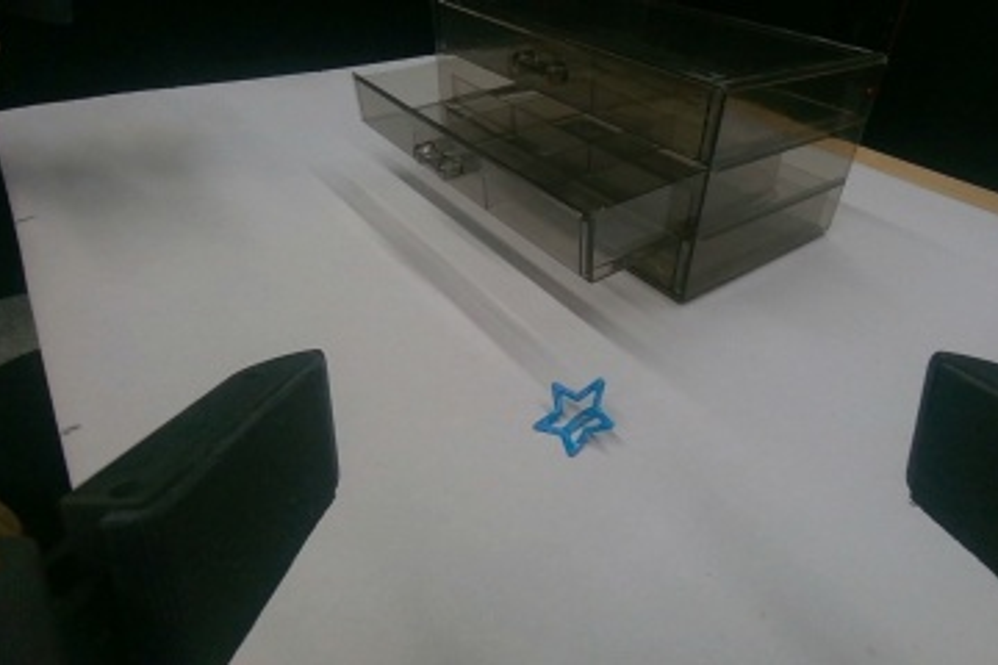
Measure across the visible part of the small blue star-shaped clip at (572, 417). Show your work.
Physical span ≈ 2.6 cm
Endpoints: (535, 425), (603, 411)
Apparent span = √((603 - 535)² + (425 - 411)²) = 69 px
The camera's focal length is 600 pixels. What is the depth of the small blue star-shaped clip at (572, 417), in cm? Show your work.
Depth = focal length × physical span / apparent span = 600 × 2.6 / 69 = 22.6 cm
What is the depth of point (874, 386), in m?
0.258
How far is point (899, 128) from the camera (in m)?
1.820
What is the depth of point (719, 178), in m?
0.263
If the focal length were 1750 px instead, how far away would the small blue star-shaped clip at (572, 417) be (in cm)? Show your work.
Depth = focal length × physical span / apparent span = 1750 × 2.6 / 69 = 65.9 cm
